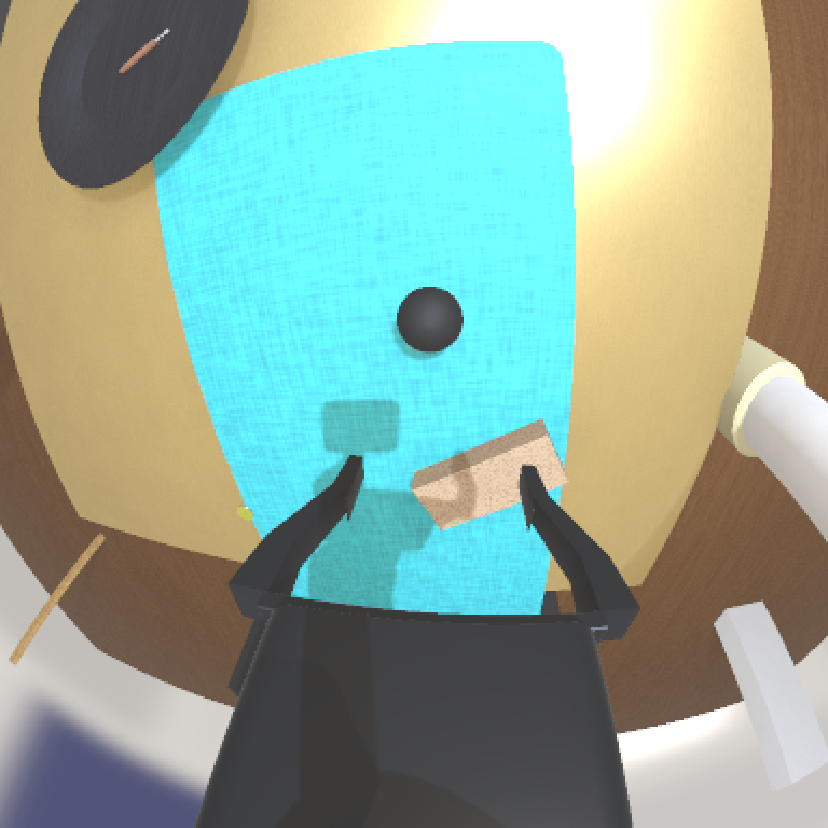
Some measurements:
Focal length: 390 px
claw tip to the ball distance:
9 cm
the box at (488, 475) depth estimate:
28 cm
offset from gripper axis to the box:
3 cm right, 7 cm down
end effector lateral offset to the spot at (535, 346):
6 cm right
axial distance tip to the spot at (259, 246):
12 cm
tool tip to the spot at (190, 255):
24 cm
